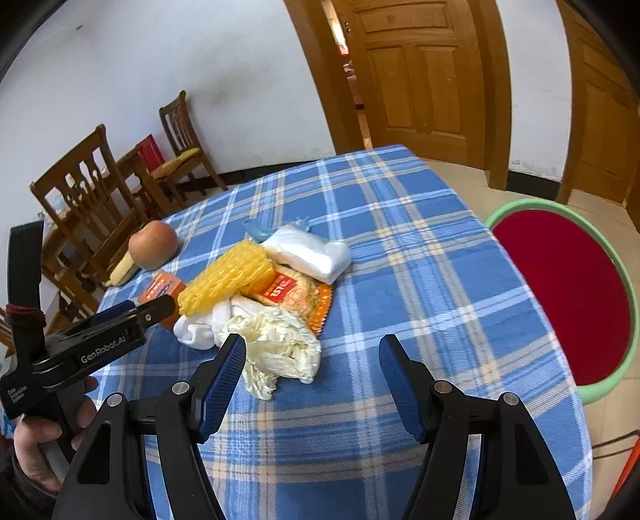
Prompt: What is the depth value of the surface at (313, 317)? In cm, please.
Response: 18.0 cm

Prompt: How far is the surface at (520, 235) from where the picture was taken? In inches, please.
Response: 9.4 in

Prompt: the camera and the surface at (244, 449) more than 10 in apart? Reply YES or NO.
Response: NO

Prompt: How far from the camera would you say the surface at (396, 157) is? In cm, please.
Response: 33.4 cm

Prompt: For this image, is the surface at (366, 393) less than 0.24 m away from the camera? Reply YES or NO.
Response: YES

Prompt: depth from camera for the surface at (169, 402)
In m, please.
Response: 0.063 m

